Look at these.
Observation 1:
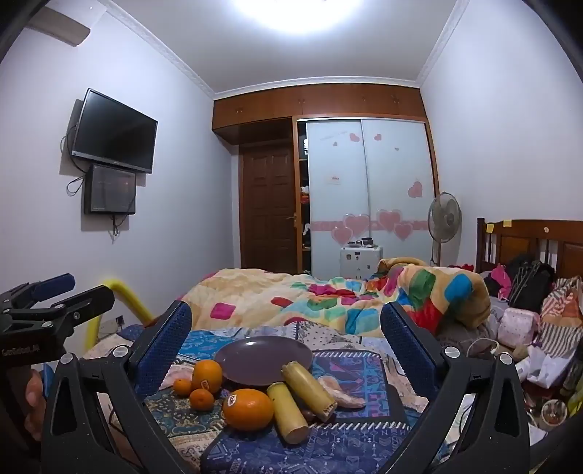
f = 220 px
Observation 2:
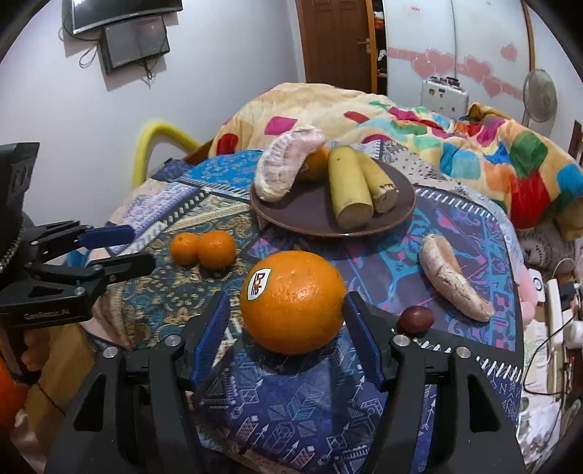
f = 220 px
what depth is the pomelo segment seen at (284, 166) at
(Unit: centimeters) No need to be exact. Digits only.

24

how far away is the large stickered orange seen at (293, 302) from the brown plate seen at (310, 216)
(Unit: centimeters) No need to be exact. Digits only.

14

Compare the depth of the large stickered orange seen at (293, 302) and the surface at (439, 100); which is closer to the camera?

large stickered orange seen at (293, 302)

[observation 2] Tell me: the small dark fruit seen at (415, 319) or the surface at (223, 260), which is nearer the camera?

small dark fruit seen at (415, 319)

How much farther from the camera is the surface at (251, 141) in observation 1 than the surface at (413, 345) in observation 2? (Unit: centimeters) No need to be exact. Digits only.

290

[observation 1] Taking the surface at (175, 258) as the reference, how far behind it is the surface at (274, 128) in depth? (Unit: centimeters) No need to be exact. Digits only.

68

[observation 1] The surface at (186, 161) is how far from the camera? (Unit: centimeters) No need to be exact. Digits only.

200

